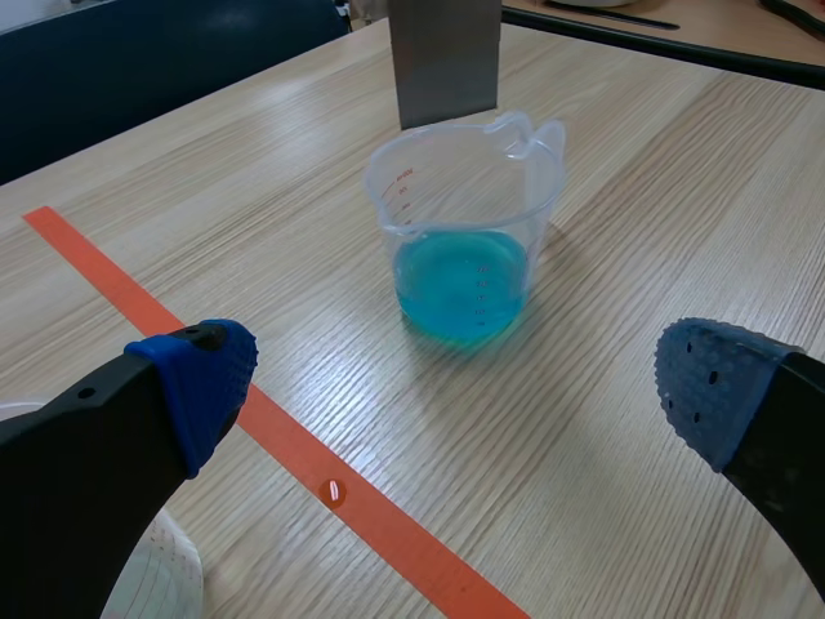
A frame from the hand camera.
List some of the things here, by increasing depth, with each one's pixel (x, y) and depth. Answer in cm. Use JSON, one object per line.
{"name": "white plastic cup", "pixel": [161, 578], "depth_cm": 15.9}
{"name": "orange tape strip", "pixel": [442, 577], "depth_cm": 19.8}
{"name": "clear plastic measuring cup", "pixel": [463, 210], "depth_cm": 30.7}
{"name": "dark blue chair", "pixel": [74, 81], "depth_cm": 47.7}

